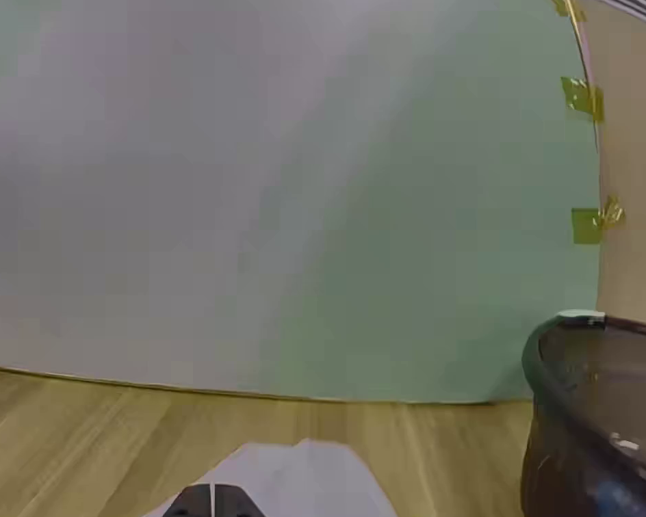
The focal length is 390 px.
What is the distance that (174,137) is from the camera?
0.465m

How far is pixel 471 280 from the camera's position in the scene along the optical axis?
49.5cm

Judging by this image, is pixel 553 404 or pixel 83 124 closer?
pixel 553 404

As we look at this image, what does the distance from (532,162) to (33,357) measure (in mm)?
783

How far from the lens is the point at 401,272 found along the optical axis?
1.606ft

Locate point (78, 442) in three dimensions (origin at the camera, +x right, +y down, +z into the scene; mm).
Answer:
(-268, 205, 341)

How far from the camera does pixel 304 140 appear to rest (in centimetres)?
47.6

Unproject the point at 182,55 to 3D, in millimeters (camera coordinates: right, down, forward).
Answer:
(-169, -281, 461)

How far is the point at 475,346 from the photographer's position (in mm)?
500

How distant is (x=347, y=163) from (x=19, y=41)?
1.807 ft

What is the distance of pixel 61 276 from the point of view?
46.4 centimetres

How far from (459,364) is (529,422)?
131 millimetres

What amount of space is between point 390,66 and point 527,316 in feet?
1.211

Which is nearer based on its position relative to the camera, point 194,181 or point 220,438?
point 220,438

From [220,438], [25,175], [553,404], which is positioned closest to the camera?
[553,404]

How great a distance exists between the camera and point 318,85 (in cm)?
47.4

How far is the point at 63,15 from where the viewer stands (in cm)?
44.3

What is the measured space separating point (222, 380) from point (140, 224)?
0.771 feet

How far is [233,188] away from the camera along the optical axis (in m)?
0.473

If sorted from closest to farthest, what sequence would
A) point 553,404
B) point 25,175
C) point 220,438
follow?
1. point 553,404
2. point 220,438
3. point 25,175

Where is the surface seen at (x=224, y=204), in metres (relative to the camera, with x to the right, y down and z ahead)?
(-0.119, -0.069, 0.474)

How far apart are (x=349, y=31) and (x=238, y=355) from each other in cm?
45.3

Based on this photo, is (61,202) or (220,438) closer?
(220,438)
